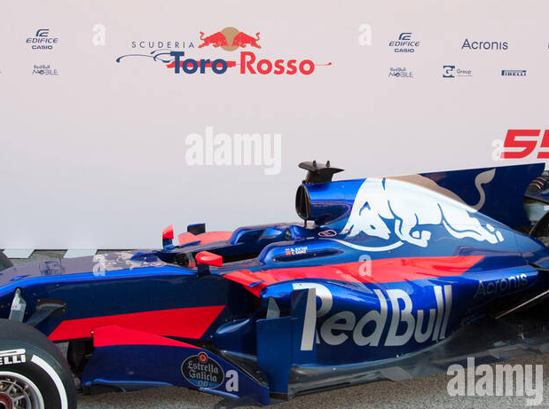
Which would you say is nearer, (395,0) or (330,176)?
(330,176)

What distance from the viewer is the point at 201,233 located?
17.8 feet

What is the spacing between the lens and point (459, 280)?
15.9 ft

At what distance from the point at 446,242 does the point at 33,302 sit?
2434 mm

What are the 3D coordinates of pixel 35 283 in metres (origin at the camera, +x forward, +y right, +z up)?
(4.28, -1.23, -0.40)

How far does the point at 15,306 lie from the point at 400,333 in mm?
2043

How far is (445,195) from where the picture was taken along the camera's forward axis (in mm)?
5360

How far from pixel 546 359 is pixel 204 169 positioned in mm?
3933

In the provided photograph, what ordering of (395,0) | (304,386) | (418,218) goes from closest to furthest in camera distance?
(304,386)
(418,218)
(395,0)

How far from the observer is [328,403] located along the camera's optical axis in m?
4.68

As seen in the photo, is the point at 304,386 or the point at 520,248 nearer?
the point at 304,386

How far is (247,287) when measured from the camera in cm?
445

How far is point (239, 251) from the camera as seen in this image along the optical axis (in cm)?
513

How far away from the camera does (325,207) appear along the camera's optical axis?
5.17 m

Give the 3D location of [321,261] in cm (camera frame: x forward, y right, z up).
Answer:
(481, 26, -32)

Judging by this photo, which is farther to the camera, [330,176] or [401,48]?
[401,48]

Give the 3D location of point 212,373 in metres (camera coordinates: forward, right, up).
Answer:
(4.18, -0.31, -0.83)

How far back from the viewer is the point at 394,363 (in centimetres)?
463

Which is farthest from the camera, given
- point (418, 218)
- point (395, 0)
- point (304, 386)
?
point (395, 0)

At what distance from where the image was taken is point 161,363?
416cm

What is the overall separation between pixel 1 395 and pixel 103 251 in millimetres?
4752

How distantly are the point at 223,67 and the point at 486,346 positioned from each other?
4.27m

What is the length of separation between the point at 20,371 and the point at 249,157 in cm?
497
